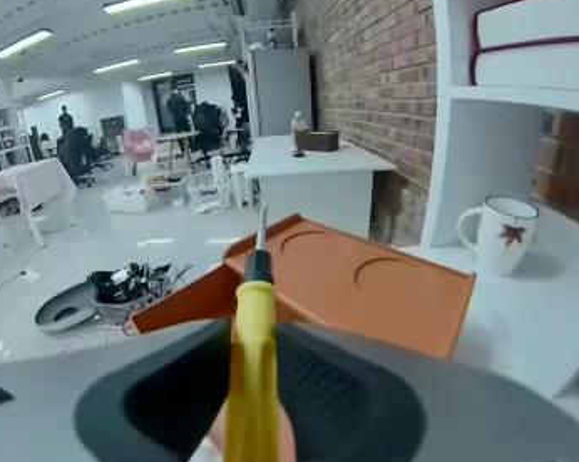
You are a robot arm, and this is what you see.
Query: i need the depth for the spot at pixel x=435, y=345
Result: 17.8 cm
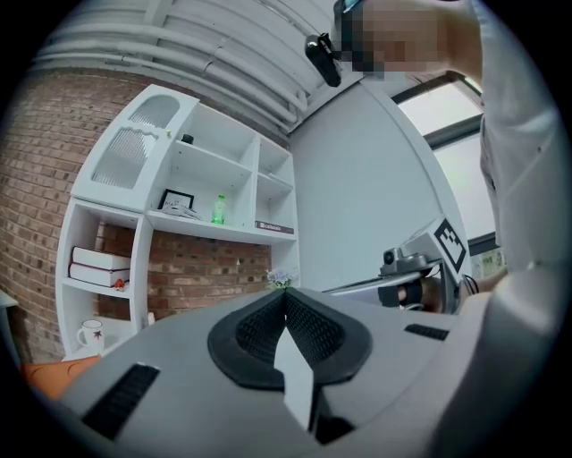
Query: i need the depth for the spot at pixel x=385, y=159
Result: 76.3 cm
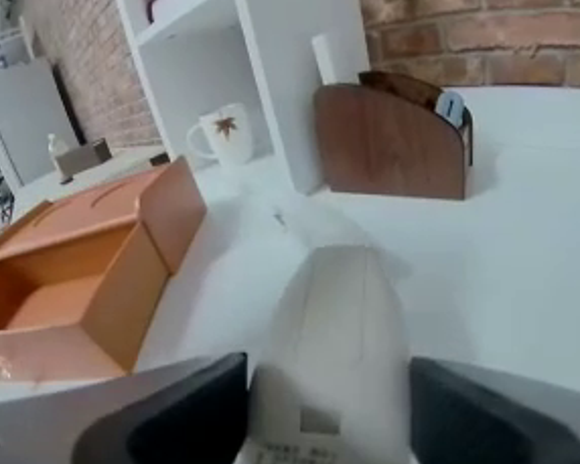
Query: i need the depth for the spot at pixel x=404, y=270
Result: 22.3 cm
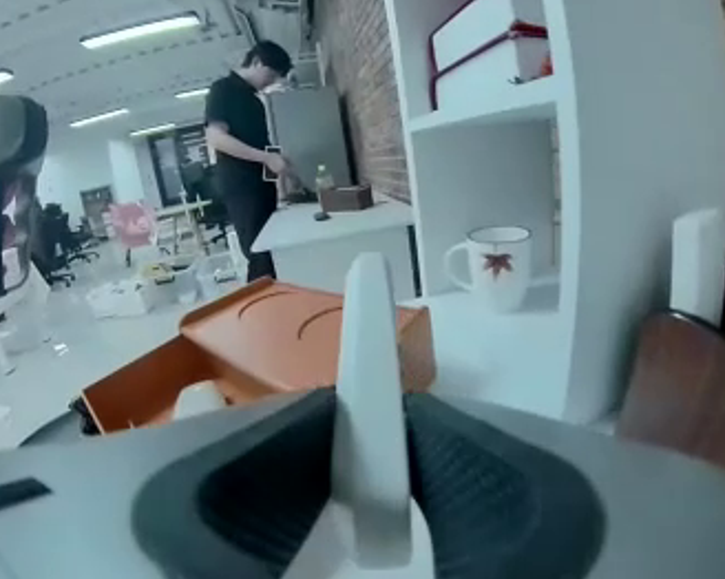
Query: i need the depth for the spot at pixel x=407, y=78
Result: 35.8 cm
